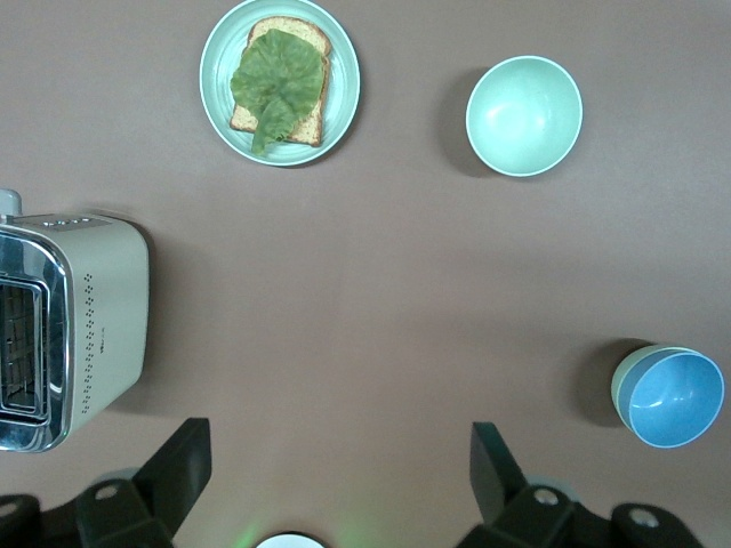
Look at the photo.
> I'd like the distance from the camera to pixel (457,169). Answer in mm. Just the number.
581
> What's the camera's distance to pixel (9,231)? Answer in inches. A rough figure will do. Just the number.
17
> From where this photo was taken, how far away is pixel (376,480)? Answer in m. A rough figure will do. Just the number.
0.68
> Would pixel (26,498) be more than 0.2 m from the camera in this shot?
no
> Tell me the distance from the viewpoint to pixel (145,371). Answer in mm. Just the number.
654
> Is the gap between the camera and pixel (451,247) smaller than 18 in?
no
